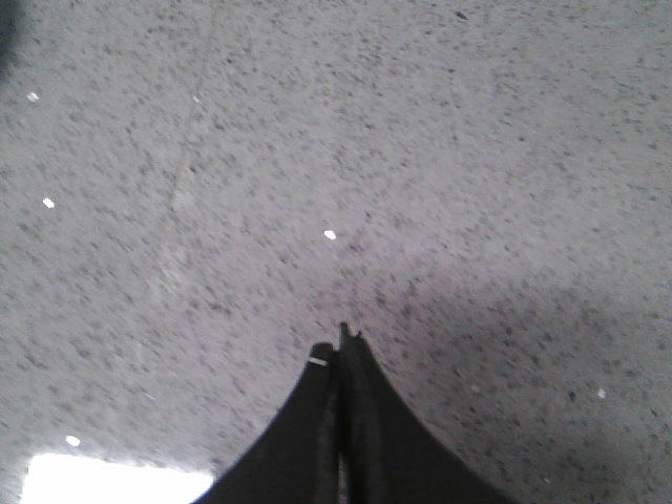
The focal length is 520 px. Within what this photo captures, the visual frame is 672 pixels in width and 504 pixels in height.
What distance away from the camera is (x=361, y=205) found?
0.765ft

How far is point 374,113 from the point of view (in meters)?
0.25

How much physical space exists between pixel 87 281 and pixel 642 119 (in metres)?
0.26

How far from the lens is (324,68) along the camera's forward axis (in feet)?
0.85

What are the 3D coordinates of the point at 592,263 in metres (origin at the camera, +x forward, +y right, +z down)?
(0.224, 0.111, 0.010)

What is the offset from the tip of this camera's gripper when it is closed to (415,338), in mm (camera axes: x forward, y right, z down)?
(97, 31, 9)

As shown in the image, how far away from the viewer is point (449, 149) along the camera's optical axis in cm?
24.3

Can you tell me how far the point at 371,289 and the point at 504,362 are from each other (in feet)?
0.20

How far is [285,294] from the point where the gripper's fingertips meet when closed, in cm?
10.6

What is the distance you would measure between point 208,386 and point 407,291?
0.297ft

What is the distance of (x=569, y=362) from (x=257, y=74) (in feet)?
0.63

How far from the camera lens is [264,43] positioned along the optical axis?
26.3cm

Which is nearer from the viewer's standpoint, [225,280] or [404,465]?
[404,465]

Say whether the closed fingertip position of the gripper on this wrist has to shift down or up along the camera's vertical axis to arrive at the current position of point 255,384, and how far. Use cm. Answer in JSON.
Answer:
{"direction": "down", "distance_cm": 2.6}

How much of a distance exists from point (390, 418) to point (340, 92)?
19.9 cm

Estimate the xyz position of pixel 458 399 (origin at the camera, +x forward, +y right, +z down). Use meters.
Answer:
(0.205, 0.050, 0.063)

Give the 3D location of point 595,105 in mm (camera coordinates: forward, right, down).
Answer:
(250, 126, -64)

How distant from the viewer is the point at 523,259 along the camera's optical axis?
22.4 cm

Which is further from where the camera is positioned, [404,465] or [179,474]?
[179,474]

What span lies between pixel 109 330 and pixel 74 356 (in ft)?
0.06

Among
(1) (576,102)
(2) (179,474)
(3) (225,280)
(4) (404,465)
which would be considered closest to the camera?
(4) (404,465)

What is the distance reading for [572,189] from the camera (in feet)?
0.77

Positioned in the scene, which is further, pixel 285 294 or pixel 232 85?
pixel 232 85

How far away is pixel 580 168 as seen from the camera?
239 mm

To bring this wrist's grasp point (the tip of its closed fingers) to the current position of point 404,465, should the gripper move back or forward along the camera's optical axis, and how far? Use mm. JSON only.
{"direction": "back", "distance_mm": 48}

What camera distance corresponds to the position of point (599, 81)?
25.4 centimetres

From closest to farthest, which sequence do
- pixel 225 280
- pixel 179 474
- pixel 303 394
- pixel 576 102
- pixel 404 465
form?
pixel 404 465
pixel 303 394
pixel 179 474
pixel 225 280
pixel 576 102
